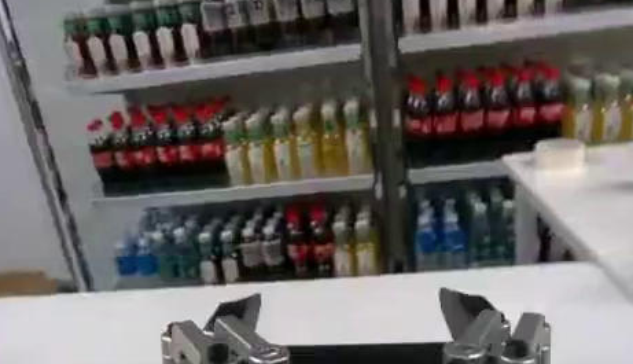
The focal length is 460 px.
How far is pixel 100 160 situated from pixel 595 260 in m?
1.367

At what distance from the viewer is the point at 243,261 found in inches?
57.36

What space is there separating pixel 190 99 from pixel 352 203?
2.262ft

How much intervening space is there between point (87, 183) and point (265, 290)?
5.012 ft

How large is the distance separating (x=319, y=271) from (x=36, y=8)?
1290 millimetres

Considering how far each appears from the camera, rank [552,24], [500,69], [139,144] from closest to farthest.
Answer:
1. [552,24]
2. [500,69]
3. [139,144]

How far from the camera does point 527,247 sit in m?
1.078

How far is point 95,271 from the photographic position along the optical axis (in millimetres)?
1550

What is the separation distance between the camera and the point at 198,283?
1.499 meters

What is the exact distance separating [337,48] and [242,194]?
496 mm

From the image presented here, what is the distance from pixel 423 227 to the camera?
1.303 metres

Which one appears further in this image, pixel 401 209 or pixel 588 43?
pixel 588 43

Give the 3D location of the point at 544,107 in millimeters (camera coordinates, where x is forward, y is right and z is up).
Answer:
(1207, 618, 200)

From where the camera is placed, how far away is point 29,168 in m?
2.217

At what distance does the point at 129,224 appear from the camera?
165.5 centimetres

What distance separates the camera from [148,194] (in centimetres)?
141.3

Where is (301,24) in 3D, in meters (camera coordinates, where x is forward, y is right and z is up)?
(1.309, -0.040, 0.442)

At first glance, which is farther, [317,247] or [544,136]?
[317,247]

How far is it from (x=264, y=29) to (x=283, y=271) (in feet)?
2.378

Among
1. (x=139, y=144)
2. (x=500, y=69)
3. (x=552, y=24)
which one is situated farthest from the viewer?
(x=139, y=144)

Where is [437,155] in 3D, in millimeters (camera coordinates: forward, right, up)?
(1303, 350, 74)

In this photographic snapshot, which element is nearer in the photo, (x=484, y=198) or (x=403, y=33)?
(x=403, y=33)

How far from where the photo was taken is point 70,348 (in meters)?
0.515
